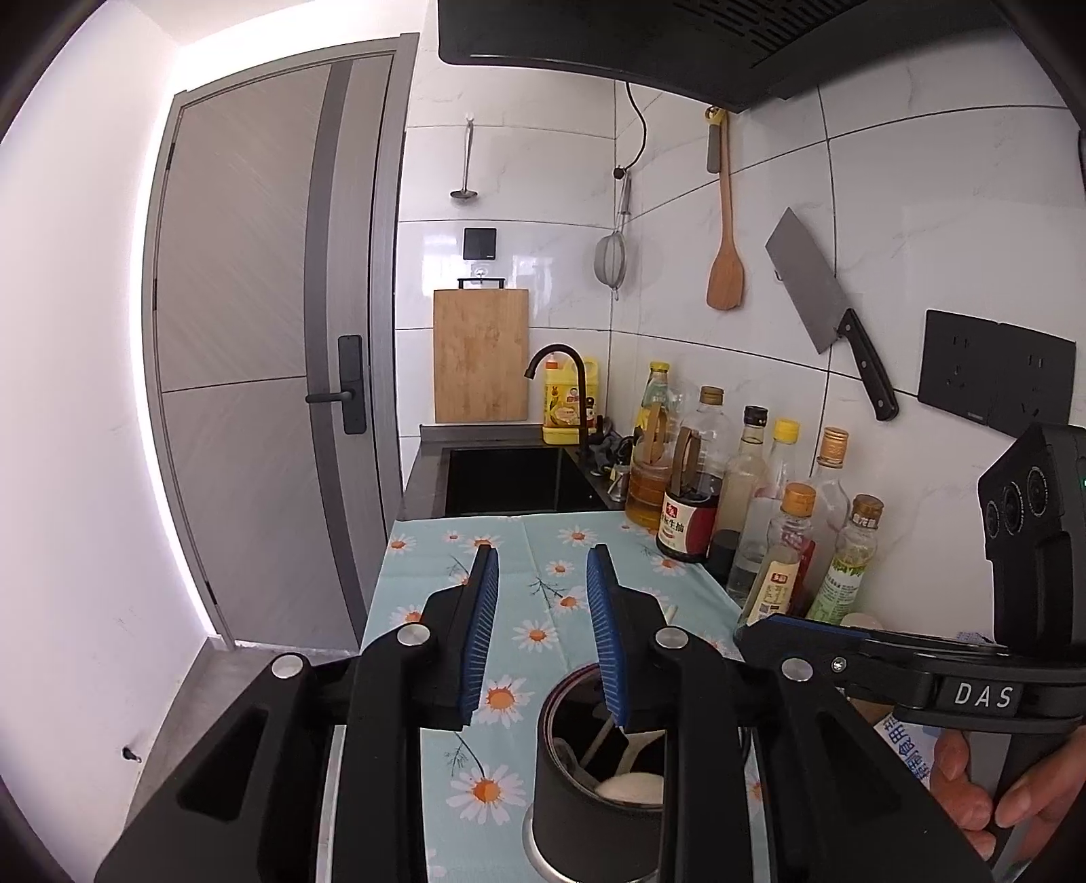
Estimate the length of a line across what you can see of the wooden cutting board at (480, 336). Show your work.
Real span ≈ 36.4 cm
Opposite edges: (480, 288), (480, 421)
Span in the image = 421 - 288 = 133 px
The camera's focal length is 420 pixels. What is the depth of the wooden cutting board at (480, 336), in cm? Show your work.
Distance from the camera = focal length × real span / span in the image = 420 × 36.4 / 133 = 114.9 cm
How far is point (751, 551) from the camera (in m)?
0.476
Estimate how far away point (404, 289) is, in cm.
102.3
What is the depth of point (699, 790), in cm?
4.5
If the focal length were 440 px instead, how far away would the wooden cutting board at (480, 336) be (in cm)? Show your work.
Distance from the camera = focal length × real span / span in the image = 440 × 36.4 / 133 = 120.4 cm
